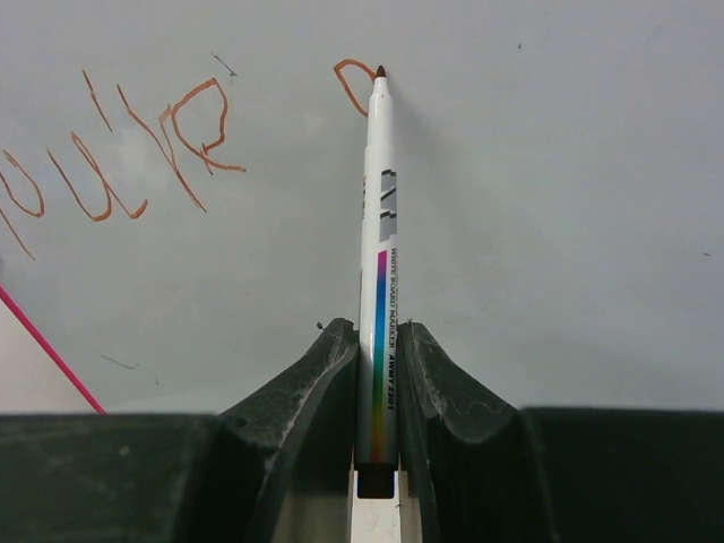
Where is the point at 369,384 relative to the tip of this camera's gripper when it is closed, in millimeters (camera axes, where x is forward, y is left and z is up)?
(-34, 3, -8)

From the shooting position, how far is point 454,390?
0.289 feet

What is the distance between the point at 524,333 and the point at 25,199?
0.808ft

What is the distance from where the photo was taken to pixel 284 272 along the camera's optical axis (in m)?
0.234

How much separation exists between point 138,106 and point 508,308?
0.179 metres

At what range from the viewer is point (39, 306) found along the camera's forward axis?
281 millimetres

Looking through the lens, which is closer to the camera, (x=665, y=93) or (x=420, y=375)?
(x=420, y=375)

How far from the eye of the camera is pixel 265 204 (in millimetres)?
214

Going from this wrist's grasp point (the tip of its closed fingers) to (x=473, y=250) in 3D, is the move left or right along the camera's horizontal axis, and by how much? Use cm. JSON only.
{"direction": "right", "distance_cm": 4.3}

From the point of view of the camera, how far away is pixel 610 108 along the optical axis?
165 mm

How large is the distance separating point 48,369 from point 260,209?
34.3 cm

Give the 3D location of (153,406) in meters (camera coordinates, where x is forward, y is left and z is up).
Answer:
(0.315, 0.131, -0.085)

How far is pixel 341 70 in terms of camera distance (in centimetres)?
17.5

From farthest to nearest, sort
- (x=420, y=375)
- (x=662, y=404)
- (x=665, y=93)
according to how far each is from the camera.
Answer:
(x=662, y=404), (x=665, y=93), (x=420, y=375)

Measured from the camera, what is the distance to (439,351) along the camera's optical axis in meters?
0.111

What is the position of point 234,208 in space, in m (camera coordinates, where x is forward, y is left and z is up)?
(0.219, 0.056, 0.028)

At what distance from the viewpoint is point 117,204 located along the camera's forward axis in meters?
0.232

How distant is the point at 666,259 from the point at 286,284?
6.56 inches

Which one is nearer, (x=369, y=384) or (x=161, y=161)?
(x=369, y=384)

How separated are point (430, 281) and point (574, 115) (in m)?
0.090

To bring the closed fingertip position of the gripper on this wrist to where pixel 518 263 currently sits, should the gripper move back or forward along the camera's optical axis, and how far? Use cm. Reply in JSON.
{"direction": "forward", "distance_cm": 5.7}

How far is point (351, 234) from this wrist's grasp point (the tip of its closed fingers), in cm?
7.4

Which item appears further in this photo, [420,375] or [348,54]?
[348,54]

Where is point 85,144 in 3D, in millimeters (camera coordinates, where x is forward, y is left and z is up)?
(217, 119, 55)

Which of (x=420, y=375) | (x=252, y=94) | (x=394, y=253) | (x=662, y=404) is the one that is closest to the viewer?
(x=420, y=375)

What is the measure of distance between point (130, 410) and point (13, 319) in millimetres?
249

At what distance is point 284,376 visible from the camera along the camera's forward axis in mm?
97
